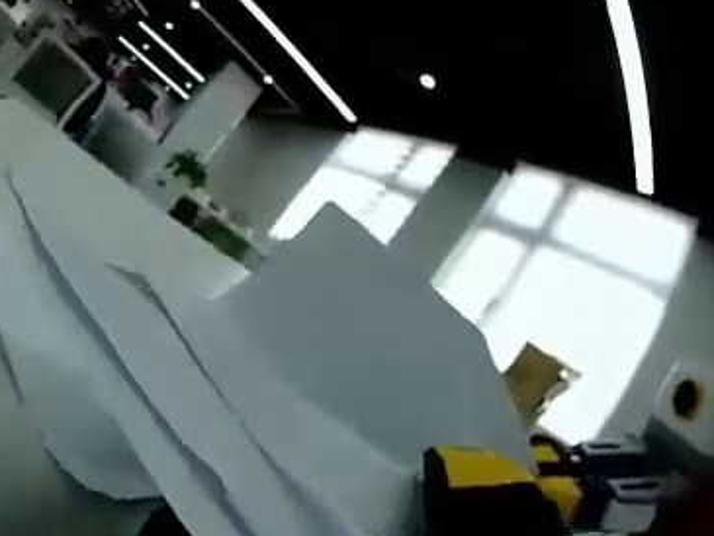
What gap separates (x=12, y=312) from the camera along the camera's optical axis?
0.502 feet

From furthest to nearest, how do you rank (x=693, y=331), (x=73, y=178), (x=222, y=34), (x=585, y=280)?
(x=222, y=34), (x=585, y=280), (x=693, y=331), (x=73, y=178)

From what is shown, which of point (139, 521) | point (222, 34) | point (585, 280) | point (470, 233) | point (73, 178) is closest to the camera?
point (139, 521)

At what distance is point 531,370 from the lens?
1650 millimetres

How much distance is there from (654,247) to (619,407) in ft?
3.79

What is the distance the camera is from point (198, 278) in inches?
23.20

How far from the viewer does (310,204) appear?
4733 millimetres

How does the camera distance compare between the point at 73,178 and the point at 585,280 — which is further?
the point at 585,280

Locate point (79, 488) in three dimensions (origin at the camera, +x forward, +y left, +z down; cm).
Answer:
(10.4, 9.6, 7.8)

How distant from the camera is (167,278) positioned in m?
0.45

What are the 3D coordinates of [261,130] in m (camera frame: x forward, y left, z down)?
(6.576, 1.613, -2.328)

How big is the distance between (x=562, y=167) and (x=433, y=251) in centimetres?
133.7

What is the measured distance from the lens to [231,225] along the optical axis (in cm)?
358.1

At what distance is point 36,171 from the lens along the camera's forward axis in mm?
374

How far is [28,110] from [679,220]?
349.7 centimetres

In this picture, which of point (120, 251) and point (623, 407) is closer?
point (120, 251)

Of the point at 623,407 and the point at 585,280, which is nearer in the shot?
the point at 623,407

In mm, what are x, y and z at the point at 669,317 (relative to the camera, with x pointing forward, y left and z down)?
(2087, -2021, 335)

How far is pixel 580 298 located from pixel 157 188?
3154 mm

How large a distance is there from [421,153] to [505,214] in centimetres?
130.6

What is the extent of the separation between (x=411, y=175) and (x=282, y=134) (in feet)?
9.40

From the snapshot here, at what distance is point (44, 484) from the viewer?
0.302ft

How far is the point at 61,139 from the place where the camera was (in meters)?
0.68
